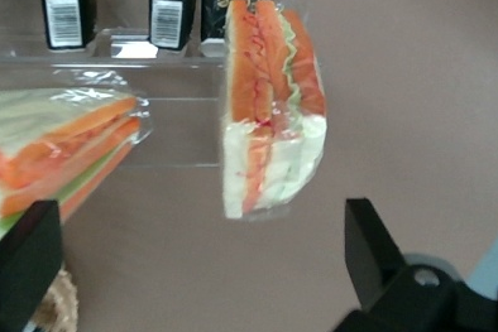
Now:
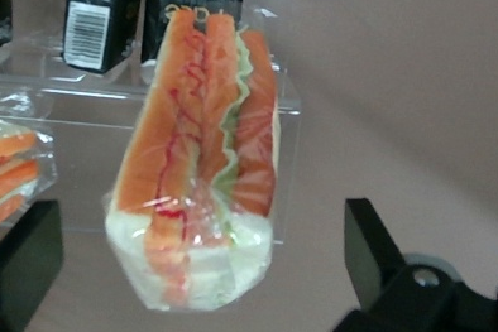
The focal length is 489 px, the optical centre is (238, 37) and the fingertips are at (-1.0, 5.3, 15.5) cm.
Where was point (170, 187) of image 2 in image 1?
[261, 108]
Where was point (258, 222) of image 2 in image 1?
[319, 120]
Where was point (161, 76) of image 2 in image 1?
[236, 44]
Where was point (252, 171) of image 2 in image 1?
[309, 94]
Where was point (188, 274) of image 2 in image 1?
[269, 167]
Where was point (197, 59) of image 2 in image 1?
[256, 32]
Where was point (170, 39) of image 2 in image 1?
[234, 20]
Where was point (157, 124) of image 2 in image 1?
[243, 73]
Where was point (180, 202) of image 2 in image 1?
[267, 116]
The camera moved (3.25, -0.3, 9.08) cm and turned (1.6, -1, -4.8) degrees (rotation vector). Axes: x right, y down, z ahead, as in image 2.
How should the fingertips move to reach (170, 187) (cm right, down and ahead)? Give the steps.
Match in image 1: (261, 108)
Lens distortion: small
With the camera's turn undone = (261, 108) rotated by (-1.6, 1, 4.8) degrees = (263, 124)
Shift in x = 263 − 170 = 93 px
Pixels from centre = 263 − 238 = 25 px
Depth = (focal length × move right − pixels from centre × move ahead) ÷ shift = (489 × 3.25 − 25 × 9.08) ÷ 93 = (1589.25 − 227) ÷ 93 = 1362.25 ÷ 93 = 14.6 cm
Right of the camera = (x − centre x) × depth ÷ focal length = (170 − 238) × 14.6 ÷ 489 = -2.0 cm
Down from the camera = (y − centre y) × depth ÷ focal length = (187 − 37) × 14.6 ÷ 489 = 4.5 cm
Offset = (right, down, depth) − fingertips = (-2.0, 4.5, 14.6) − (-1.0, 5.3, 15.5) = (-1.0, -0.8, -0.9) cm
Between the fingers? yes
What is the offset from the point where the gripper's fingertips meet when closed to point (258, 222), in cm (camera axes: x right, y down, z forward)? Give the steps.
Match in image 1: (319, 120)
Lens distortion: small
With the camera's turn undone = (319, 120) rotated by (-1.6, 1, 4.8) degrees = (320, 141)
Shift in y = 141 − 222 = -81 px
Pixels from centre = 141 − 37 = 104 px
Depth = (focal length × move down − pixels from centre × move ahead) ÷ shift = (489 × (-0.3) − 104 × 9.08) ÷ (-81) = (-146.7 − 944.32) ÷ (-81) = -1091.02 ÷ (-81) = 13.5 cm
Right of the camera = (x − centre x) × depth ÷ focal length = (258 − 238) × 13.5 ÷ 489 = 0.6 cm
Down from the camera = (y − centre y) × depth ÷ focal length = (222 − 37) × 13.5 ÷ 489 = 5.1 cm
Offset = (right, down, depth) − fingertips = (0.6, 5.1, 13.5) − (-1.0, 5.3, 15.5) = (1.6, -0.2, -2.0) cm
Between the fingers? yes
